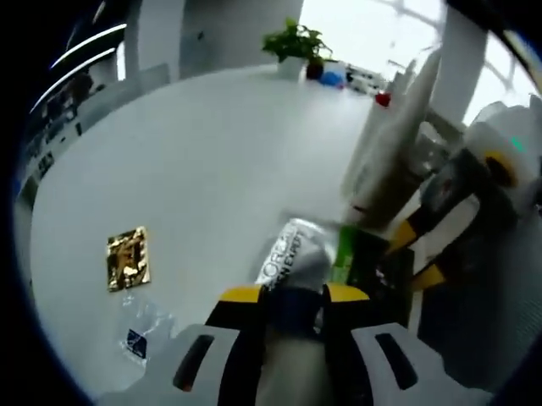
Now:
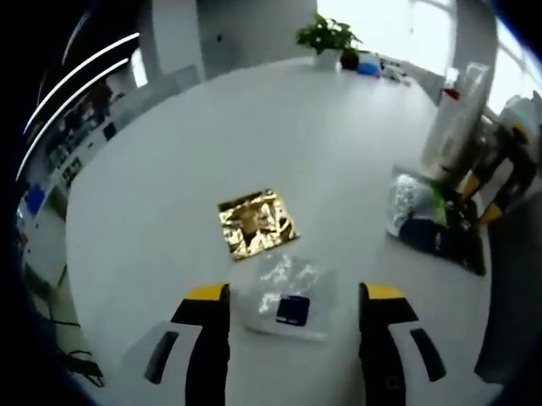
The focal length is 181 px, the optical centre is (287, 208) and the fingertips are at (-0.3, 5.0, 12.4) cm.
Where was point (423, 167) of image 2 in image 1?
[341, 202]
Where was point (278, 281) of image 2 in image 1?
[130, 317]
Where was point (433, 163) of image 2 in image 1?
[346, 200]
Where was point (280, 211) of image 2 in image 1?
[143, 253]
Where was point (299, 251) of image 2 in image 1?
[149, 294]
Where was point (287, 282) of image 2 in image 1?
[136, 320]
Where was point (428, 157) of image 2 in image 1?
[345, 190]
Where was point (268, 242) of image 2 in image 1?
[128, 282]
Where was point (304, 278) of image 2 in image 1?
[148, 319]
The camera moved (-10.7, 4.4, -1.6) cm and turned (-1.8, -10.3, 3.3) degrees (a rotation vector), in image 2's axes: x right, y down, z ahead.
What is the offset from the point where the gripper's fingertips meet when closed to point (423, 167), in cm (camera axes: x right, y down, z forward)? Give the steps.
Match in image 1: (341, 202)
Lens distortion: too large to triangulate
Estimated depth ≈ 20.7 cm
Right of the camera ≈ 20.3 cm
Down from the camera ≈ -6.1 cm
From the fingertips = (right, down, depth) - fingertips = (20.3, -6.1, 20.7) - (-0.3, 5.0, 12.4) = (20.6, -11.1, 8.3) cm
Between the fingers? no
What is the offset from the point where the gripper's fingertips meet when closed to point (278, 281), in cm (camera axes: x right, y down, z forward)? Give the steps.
Match in image 1: (130, 317)
Lens distortion: too large to triangulate
Estimated depth ≈ 13.0 cm
Right of the camera ≈ -0.7 cm
Down from the camera ≈ 5.6 cm
From the fingertips = (right, down, depth) - fingertips = (-0.7, 5.6, 13.0) - (-0.3, 5.0, 12.4) = (-0.4, 0.6, 0.6) cm
Between the fingers? maybe
